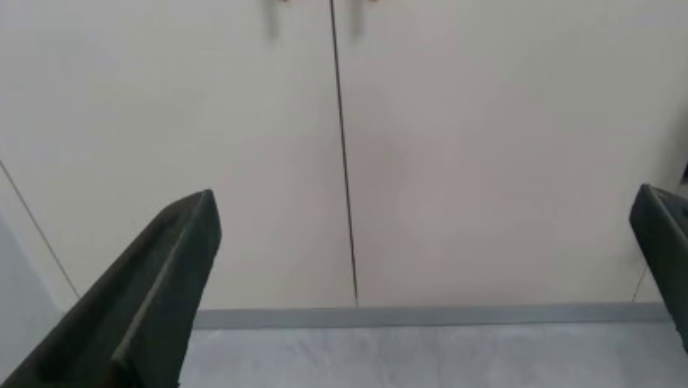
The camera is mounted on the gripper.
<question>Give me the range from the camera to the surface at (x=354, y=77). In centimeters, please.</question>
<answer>61 centimeters</answer>
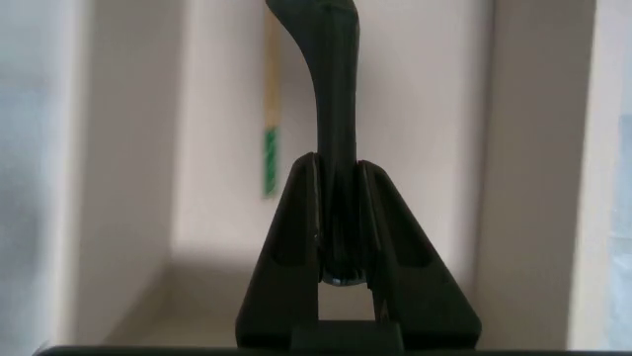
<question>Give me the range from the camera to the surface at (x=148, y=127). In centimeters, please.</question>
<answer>30 centimeters</answer>
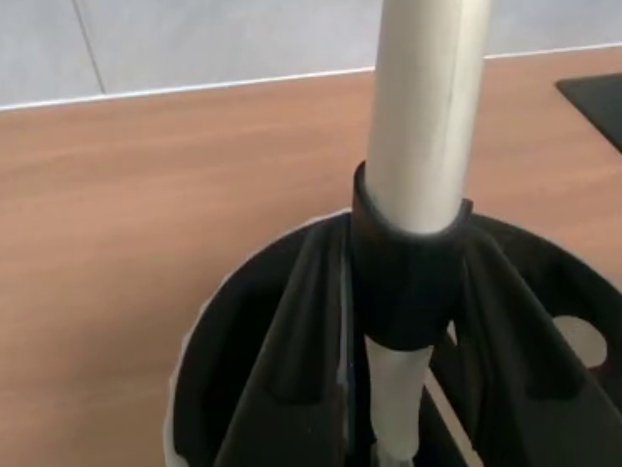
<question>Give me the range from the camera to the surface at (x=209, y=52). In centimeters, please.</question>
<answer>62 centimeters</answer>
